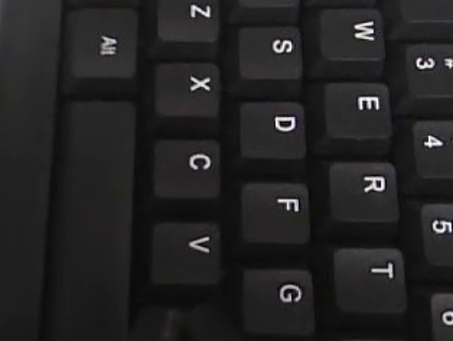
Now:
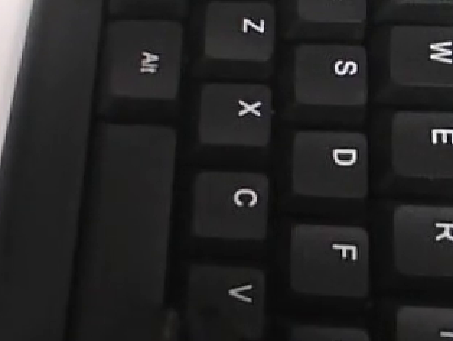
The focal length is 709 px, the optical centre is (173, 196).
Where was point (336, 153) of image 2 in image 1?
[278, 121]
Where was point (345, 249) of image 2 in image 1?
[288, 202]
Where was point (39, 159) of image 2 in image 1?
[11, 136]
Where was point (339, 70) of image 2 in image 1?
[277, 48]
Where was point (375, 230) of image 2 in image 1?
[313, 185]
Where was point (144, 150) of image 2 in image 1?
[108, 124]
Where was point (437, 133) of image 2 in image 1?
[363, 101]
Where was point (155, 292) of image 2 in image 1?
[122, 247]
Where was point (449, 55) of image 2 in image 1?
[371, 33]
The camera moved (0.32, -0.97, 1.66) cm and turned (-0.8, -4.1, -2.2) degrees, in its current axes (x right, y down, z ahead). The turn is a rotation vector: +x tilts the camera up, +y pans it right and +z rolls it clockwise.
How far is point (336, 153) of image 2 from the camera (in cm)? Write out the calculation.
Match in image 1: (278, 121)
Lens distortion: small
Corrected for the turn = (278, 121) rotated by (0.8, 4.1, 2.2) degrees = (334, 115)
Shift in y = 115 - 153 = -38 px
Pixels from centre = 115 - 196 = -81 px
Depth = (focal length × move down - pixels from centre × move ahead) / shift = (709 × (-0.97) - (-81) × 1.66) / (-38) = (-687.73 - (-134.46)) / (-38) = -553.27 / (-38) = 14.6 cm
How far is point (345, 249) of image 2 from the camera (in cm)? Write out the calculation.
Match in image 1: (288, 202)
Lens distortion: small
Corrected for the turn = (288, 202) rotated by (0.8, 4.1, 2.2) degrees = (341, 198)
Shift in y = 198 - 249 = -51 px
Pixels from centre = 198 - 196 = 2 px
Depth = (focal length × move down - pixels from centre × move ahead) / shift = (709 × (-0.97) - 2 × 1.66) / (-51) = (-687.73 - 3.32) / (-51) = -691.05 / (-51) = 13.5 cm
